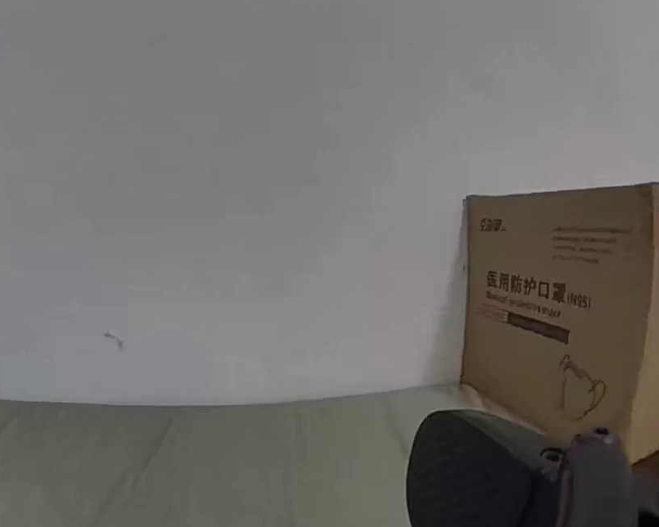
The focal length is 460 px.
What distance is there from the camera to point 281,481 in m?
0.76

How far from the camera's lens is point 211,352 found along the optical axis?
3.540ft

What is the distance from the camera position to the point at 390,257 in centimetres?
121.0

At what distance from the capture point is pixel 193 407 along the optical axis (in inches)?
41.19

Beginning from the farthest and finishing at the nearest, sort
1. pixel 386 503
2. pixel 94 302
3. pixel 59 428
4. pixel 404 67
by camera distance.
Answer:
pixel 404 67 → pixel 94 302 → pixel 59 428 → pixel 386 503

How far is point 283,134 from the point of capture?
1.09 meters

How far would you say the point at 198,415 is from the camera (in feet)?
3.29

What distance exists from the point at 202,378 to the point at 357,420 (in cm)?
38.1

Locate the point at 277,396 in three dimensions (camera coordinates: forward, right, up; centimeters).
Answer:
(114.3, -11.7, -33.3)

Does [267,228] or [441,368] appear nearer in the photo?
[267,228]

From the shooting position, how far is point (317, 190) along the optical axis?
1.13 m

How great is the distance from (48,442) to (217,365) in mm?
439

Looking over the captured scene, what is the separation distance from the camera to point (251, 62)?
104.5 cm

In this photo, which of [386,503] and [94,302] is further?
[94,302]

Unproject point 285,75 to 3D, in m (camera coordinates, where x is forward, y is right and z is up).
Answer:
(1.076, -0.090, 0.457)

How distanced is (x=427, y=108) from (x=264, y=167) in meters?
0.48

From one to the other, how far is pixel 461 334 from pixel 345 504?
0.71m

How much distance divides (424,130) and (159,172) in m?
0.70

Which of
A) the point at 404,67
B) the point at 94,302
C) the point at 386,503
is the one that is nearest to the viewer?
the point at 386,503

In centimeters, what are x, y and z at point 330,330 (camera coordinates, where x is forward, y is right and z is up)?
(117.3, 0.7, -16.7)

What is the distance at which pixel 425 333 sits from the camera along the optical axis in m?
1.27

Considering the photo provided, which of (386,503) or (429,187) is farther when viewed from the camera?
(429,187)

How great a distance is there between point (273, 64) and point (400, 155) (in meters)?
0.40
